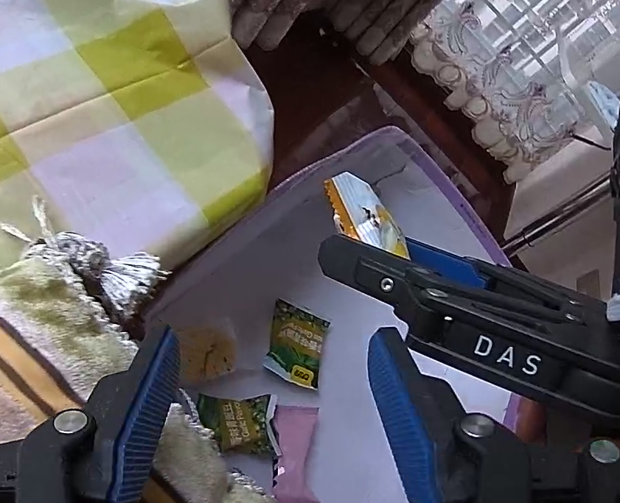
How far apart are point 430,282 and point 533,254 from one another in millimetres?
1569

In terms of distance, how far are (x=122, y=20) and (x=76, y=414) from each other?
0.704ft

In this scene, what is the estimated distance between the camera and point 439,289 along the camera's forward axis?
146mm

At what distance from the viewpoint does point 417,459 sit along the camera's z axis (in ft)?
0.256

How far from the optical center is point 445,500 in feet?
0.216

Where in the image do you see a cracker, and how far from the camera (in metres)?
(205, 350), 0.308 metres

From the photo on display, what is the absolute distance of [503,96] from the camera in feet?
4.914

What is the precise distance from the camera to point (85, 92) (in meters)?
0.188

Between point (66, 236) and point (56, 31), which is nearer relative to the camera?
point (66, 236)

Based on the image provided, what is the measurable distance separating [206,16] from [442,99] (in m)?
1.623

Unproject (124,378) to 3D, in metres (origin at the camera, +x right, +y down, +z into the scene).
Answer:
(-0.040, 0.028, 0.090)

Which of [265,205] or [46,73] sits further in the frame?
[265,205]

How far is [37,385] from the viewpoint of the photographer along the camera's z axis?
9.7 cm

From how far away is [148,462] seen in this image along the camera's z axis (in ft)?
0.274

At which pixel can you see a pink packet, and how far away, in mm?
(297, 454), 310 mm

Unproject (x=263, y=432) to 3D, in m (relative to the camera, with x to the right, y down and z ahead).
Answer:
(-0.030, 0.125, 0.295)

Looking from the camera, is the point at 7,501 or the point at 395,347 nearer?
the point at 7,501

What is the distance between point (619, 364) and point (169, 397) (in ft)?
0.415

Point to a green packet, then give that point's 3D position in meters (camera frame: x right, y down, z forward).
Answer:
(297, 346), at (-0.009, 0.075, 0.354)

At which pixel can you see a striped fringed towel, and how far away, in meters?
[21,408], 0.091 meters

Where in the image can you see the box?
(427,180)

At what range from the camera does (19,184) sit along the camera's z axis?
153 millimetres
